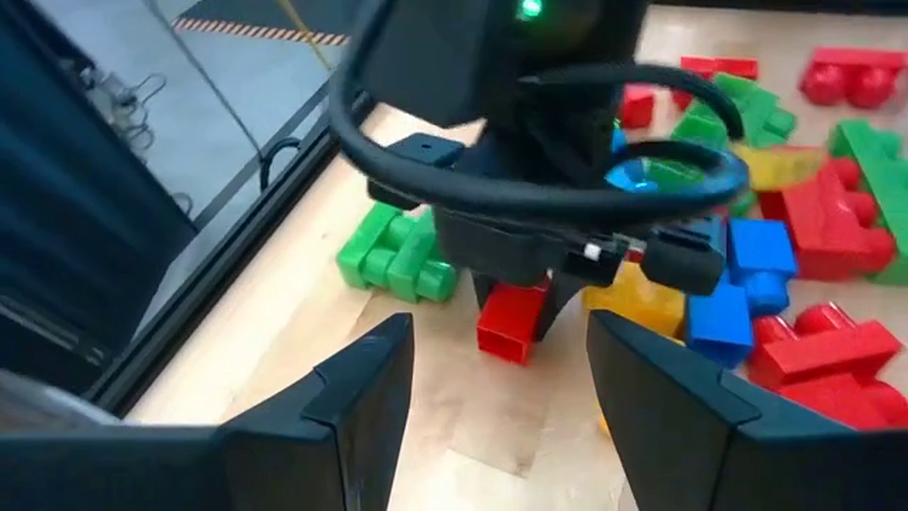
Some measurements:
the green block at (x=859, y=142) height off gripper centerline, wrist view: Up by 24 millimeters.
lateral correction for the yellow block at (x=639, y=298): Right.
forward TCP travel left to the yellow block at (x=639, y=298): 147 millimeters.
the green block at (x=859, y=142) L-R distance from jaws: Right by 273 millimeters.
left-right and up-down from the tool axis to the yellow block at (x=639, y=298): Right by 95 millimeters, then down by 57 millimeters.
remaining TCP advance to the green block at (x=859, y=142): 236 millimeters.
